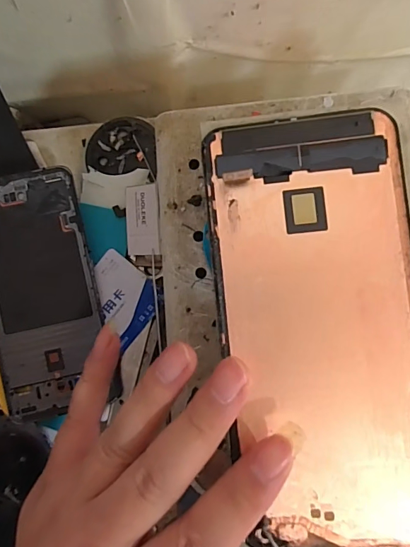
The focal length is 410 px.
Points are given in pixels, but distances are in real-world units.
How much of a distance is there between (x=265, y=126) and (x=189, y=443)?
12.4 centimetres

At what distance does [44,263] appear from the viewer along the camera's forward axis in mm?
263

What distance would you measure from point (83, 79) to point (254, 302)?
0.288 m

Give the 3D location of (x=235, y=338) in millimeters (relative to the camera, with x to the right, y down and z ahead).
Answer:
(11, 25, 161)

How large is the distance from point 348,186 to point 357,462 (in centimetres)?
10.4

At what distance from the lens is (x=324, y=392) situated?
162 millimetres

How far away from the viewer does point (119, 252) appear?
0.280m

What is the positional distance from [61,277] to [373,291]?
0.625 feet

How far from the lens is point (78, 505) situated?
16.4 cm

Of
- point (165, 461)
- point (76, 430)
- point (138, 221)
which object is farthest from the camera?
point (138, 221)

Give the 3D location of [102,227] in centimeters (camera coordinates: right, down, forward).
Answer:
(-7.2, -3.3, 27.8)

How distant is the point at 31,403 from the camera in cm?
26.6

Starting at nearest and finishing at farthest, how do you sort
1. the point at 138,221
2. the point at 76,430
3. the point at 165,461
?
the point at 165,461 → the point at 76,430 → the point at 138,221

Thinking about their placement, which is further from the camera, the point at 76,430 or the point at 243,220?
the point at 76,430

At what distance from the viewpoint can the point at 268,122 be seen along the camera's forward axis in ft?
0.539

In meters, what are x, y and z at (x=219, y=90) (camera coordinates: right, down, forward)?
(0.013, -0.175, 0.386)

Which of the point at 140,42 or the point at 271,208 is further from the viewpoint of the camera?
the point at 140,42

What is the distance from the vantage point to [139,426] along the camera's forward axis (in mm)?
160

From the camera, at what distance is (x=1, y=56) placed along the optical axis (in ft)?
1.008

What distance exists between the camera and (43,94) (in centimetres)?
36.4

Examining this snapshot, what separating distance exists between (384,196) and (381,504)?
11.4cm

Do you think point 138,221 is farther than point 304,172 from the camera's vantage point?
Yes

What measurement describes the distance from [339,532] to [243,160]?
5.66 inches
